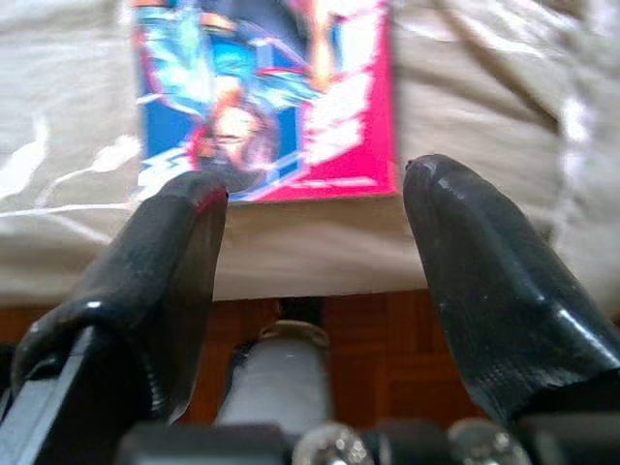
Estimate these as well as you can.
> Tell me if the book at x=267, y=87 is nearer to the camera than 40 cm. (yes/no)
Yes
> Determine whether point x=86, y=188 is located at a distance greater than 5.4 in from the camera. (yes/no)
Yes
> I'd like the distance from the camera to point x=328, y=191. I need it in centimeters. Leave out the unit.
21.5
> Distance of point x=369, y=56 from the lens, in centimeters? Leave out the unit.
21.4
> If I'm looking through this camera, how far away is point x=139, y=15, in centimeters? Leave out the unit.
22.6
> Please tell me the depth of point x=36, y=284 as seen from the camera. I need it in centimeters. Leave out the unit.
26.7
